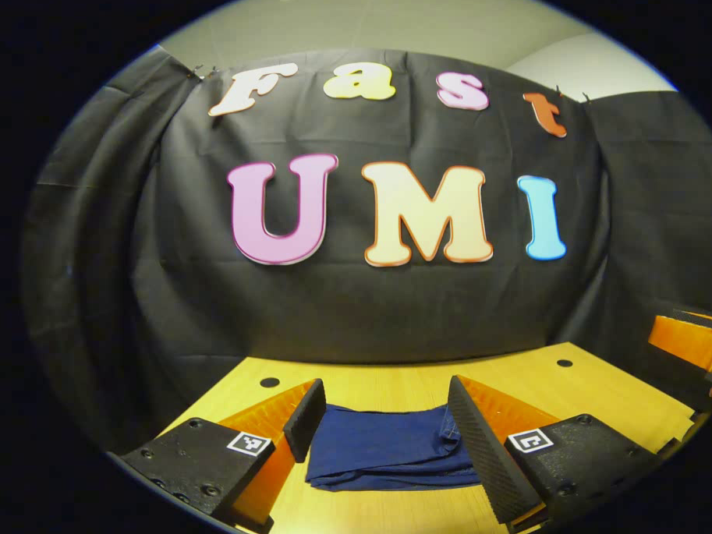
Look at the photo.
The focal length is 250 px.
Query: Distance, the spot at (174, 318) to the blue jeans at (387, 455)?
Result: 68 cm
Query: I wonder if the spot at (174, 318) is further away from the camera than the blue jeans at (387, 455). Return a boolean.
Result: true
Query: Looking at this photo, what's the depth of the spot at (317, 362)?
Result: 60 cm
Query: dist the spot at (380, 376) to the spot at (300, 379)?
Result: 19 cm
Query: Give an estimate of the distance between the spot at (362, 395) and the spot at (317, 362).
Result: 19 cm
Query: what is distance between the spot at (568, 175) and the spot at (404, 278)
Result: 66 cm
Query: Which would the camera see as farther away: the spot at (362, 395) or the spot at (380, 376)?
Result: the spot at (380, 376)
